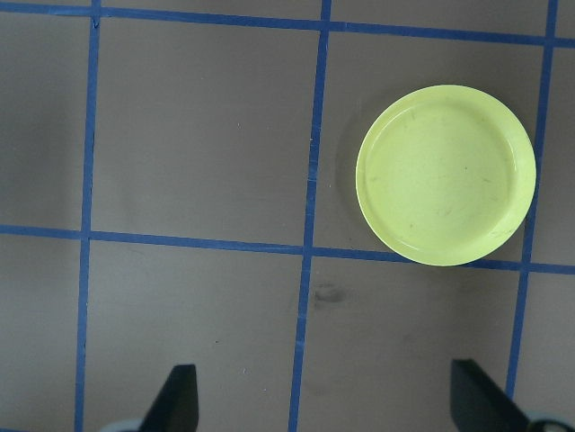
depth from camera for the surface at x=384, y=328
The depth is 18.1 in.
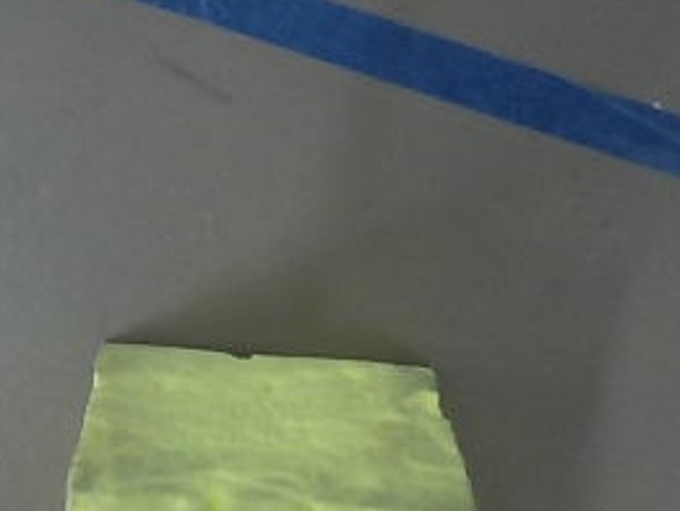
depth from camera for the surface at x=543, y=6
The depth is 8.2 in.
